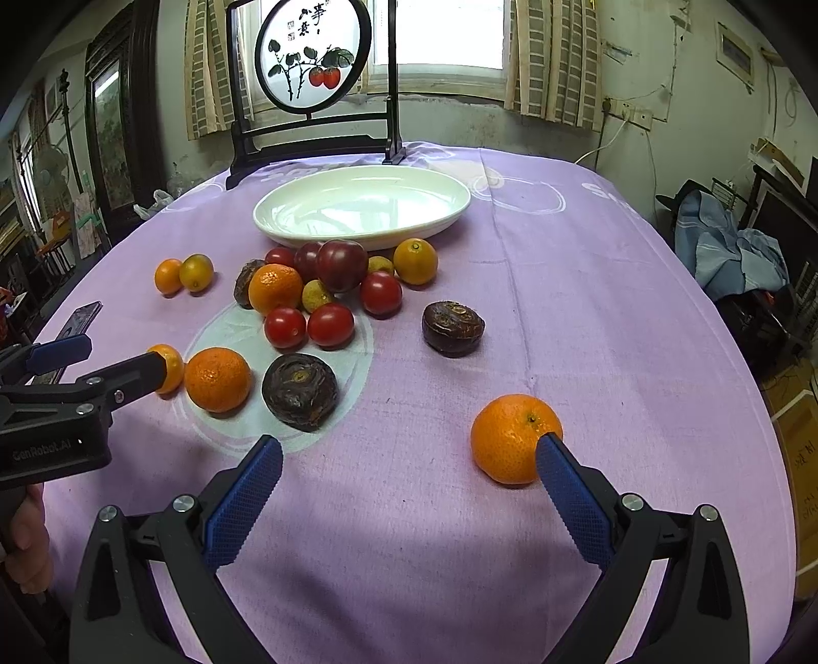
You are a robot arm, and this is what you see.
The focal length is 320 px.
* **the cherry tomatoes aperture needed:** 3.2 centimeters
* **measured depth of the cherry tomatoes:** 20.1 centimeters
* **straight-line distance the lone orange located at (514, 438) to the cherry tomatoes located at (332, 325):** 13.2 centimeters
